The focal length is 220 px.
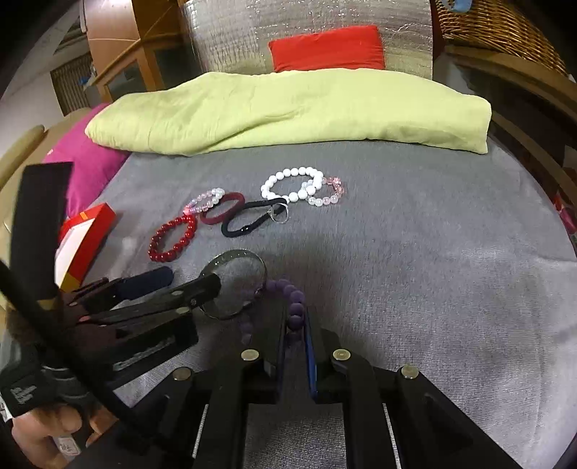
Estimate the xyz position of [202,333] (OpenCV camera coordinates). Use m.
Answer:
(-0.067, 0.059, 0.149)

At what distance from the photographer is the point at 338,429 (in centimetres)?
9.8

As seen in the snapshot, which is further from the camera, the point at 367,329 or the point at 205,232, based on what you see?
the point at 205,232

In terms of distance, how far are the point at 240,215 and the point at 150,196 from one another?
201 millimetres

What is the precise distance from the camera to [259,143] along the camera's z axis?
32.4 centimetres

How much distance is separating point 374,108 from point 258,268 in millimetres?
283

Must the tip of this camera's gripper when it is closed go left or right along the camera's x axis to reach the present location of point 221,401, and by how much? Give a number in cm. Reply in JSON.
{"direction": "left", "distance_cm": 2.2}

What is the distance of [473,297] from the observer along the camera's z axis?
0.13 meters

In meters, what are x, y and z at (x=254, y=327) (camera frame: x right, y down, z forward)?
(-0.026, 0.050, 0.145)

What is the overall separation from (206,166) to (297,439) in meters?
0.36

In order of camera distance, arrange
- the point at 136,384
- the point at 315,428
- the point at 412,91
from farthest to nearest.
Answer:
the point at 412,91
the point at 136,384
the point at 315,428

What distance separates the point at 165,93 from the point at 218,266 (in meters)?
0.55

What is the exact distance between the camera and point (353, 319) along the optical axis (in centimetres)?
14.0

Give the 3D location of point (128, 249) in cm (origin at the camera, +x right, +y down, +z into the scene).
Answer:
(-21.4, -0.6, 23.2)

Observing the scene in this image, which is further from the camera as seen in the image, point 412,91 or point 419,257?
point 412,91

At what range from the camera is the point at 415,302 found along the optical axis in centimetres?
13.9

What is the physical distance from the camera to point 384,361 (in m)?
0.12

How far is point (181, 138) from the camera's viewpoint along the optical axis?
33.0 centimetres

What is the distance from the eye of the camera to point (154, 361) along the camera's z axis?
3.10 inches

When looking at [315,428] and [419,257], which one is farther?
[419,257]

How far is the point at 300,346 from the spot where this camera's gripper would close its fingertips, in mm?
22

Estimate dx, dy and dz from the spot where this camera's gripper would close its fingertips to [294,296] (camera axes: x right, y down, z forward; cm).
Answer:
(0.0, -0.9, 1.3)

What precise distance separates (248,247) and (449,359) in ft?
0.60

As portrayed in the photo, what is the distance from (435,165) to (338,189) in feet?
0.52

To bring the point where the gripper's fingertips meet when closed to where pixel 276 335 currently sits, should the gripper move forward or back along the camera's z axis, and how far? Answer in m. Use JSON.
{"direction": "back", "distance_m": 0.040}

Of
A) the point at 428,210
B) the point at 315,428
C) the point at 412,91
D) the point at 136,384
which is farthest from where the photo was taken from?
the point at 412,91

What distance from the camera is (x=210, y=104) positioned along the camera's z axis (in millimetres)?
336
